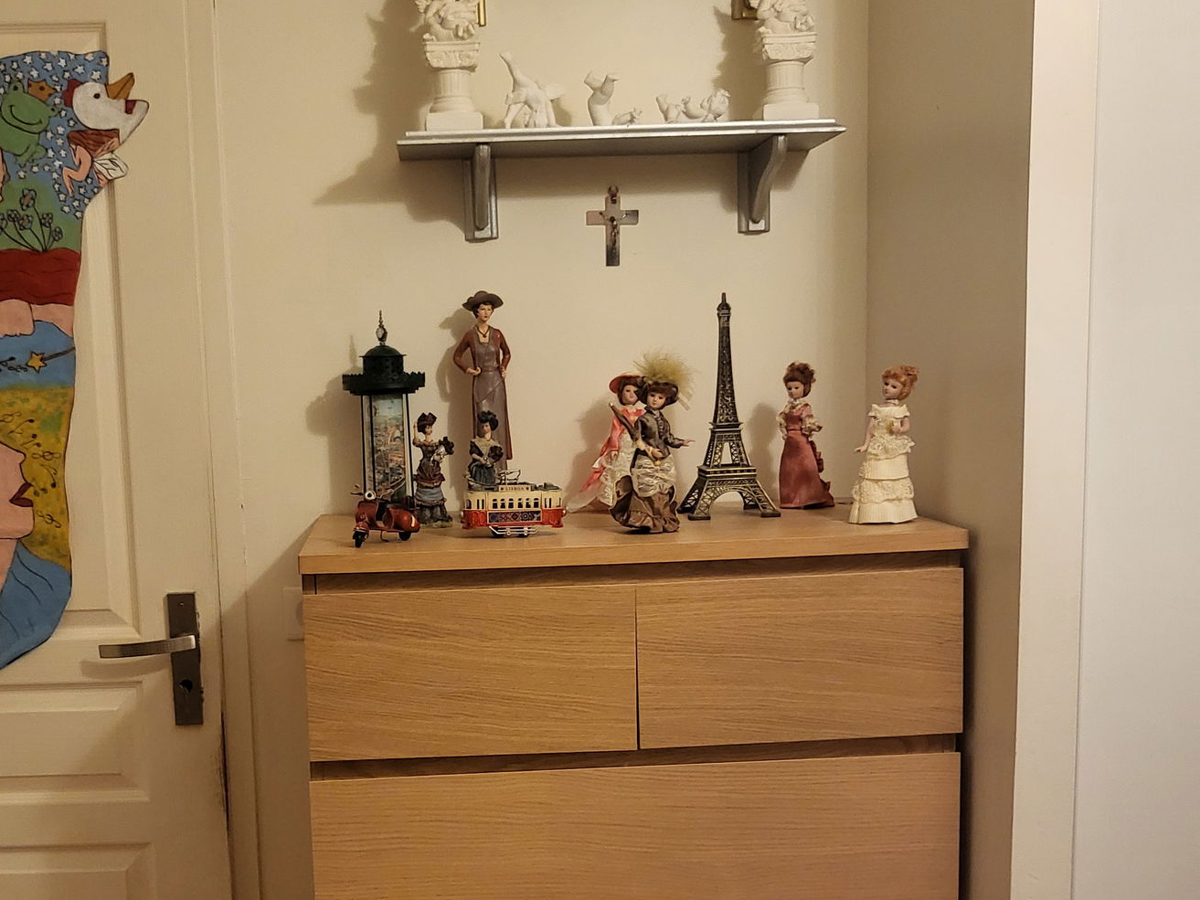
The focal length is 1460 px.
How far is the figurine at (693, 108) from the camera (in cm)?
204.4
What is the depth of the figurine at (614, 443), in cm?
214.3
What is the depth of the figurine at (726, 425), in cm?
203.6
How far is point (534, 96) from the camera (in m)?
2.033
